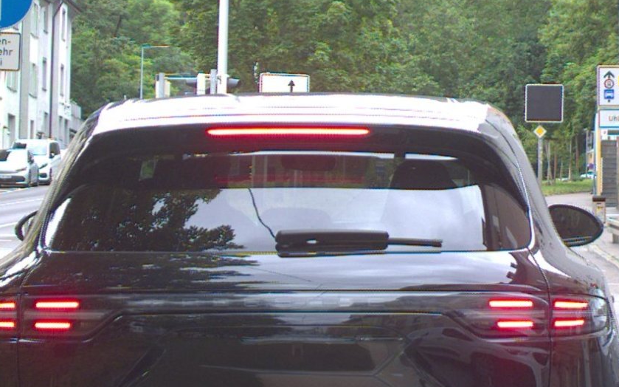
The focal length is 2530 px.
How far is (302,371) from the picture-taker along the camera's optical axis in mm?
6616

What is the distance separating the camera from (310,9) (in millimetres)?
63314

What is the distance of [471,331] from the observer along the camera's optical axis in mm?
6625

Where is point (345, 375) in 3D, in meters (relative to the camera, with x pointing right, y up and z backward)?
(0.09, -0.47, -6.60)

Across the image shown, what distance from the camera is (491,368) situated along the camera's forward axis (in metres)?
6.68

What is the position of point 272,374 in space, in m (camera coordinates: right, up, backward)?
(-0.10, -0.47, -6.60)

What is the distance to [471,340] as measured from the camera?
258 inches

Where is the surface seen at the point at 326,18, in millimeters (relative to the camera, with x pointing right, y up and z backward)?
(414, 4317, -62948)

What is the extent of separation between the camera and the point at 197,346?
6.67 m

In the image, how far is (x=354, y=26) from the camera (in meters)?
62.9

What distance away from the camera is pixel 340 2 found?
207ft

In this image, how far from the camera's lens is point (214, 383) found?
21.8 ft

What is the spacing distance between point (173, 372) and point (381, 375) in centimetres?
54
